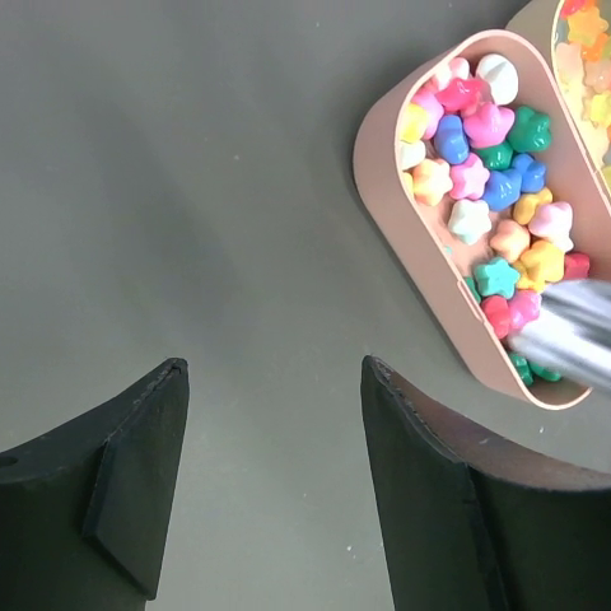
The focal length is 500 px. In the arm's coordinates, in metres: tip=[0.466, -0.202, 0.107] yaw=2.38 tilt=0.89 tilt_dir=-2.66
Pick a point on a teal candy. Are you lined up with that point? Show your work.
Teal candy: pixel (497, 279)
Spot straight below the gripper: (206, 340)
Offset right in the image ≈ 0.158 m
Offset up in the image ≈ 0.029 m
Image right, in the arm's axes = (cos(yaw), sin(yaw)) = (cos(2.38), sin(2.38)) = (-0.724, 0.690)
Image up, in the arm's axes = (-sin(yaw), cos(yaw)) = (-0.690, -0.724)
Move = offset right · image right + offset up · image up = 0.158 · (-0.724, 0.690) + 0.029 · (-0.690, -0.724) = (-0.134, 0.088) m
Target = tip + move = (0.466, -0.202) + (-0.134, 0.088) = (0.332, -0.114) m
Distance to move = √((-0.134)² + 0.088²) = 0.160 m
Lined up (within 0.02 m)? 0.160 ≥ 0.02, so no
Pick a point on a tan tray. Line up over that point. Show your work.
Tan tray: pixel (414, 229)
Spot straight below the gripper: (206, 340)
Offset right in the image ≈ 0.087 m
Offset up in the image ≈ 0.051 m
Image right, in the arm's axes = (cos(yaw), sin(yaw)) = (cos(2.38), sin(2.38)) = (-0.724, 0.690)
Image up, in the arm's axes = (-sin(yaw), cos(yaw)) = (-0.690, -0.724)
Move = offset right · image right + offset up · image up = 0.087 · (-0.724, 0.690) + 0.051 · (-0.690, -0.724) = (-0.098, 0.023) m
Target = tip + move = (0.466, -0.202) + (-0.098, 0.023) = (0.368, -0.179) m
Distance to move = √((-0.098)² + 0.023²) = 0.101 m
Lined up before the move (within 0.02 m)? 0.101 ≥ 0.02, so no
